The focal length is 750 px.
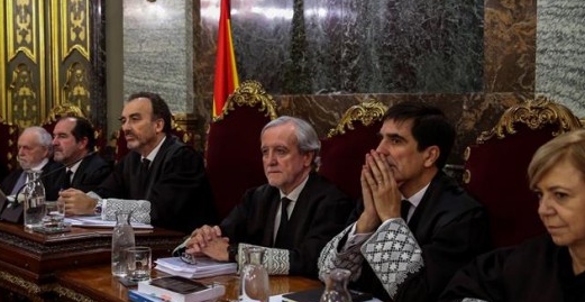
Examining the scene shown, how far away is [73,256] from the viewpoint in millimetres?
2666

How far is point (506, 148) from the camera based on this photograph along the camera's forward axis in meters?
2.60

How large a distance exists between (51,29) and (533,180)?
17.0ft

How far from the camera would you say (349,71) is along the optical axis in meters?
4.00

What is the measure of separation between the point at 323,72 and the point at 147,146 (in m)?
1.05

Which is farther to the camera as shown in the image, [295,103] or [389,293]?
[295,103]

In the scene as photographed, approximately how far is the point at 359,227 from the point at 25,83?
482 cm

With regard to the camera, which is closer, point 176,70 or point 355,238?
point 355,238

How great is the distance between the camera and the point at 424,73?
3.68 meters

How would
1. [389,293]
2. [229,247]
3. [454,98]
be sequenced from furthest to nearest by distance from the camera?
[454,98]
[229,247]
[389,293]

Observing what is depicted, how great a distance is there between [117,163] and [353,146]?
1570 millimetres

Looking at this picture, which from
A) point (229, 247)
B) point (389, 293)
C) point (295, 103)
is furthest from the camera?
point (295, 103)

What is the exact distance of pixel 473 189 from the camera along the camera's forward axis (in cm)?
265

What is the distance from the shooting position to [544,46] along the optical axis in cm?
304

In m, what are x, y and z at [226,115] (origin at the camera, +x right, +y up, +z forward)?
(-0.34, 0.18, 3.83)

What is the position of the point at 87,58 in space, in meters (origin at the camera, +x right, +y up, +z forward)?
(-1.64, 0.73, 5.97)

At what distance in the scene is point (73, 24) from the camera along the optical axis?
6039 mm

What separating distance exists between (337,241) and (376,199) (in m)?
0.22

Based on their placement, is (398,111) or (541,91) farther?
(541,91)

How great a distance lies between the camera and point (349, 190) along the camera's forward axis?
3099mm

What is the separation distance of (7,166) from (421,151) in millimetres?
3741

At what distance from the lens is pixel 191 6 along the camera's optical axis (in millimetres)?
4891

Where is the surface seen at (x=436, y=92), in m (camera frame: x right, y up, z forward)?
(0.70, 0.28, 3.64)
